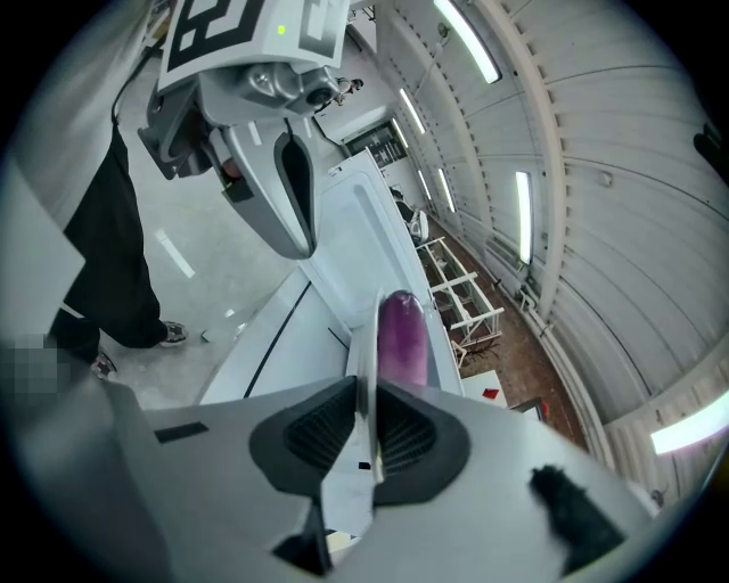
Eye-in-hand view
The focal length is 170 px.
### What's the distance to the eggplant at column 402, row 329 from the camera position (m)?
0.14 m.

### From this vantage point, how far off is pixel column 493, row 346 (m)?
2.35 m from the camera.

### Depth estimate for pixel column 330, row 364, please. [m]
Depth: 0.37 m.

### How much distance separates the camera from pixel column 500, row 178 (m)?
Approximately 2.08 m.

